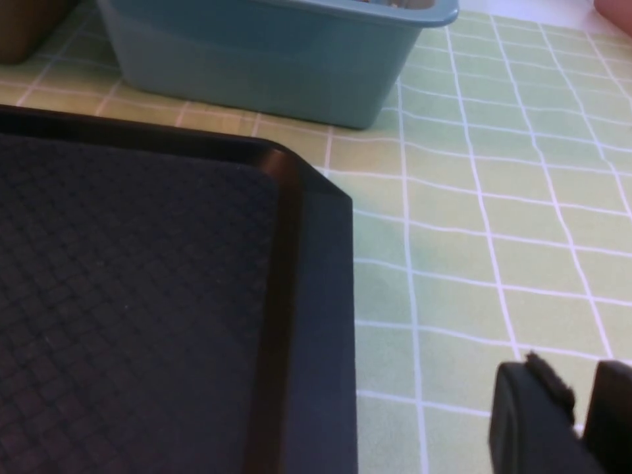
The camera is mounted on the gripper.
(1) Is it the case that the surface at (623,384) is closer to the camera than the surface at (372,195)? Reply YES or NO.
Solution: YES
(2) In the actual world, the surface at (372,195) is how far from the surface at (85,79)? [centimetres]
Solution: 20.9
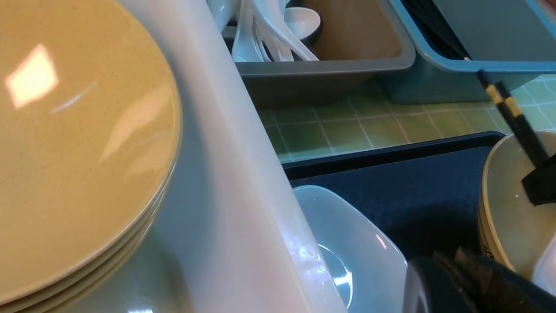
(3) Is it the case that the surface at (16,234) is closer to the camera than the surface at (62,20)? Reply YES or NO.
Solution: YES
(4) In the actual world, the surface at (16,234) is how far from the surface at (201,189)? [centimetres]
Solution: 9.9
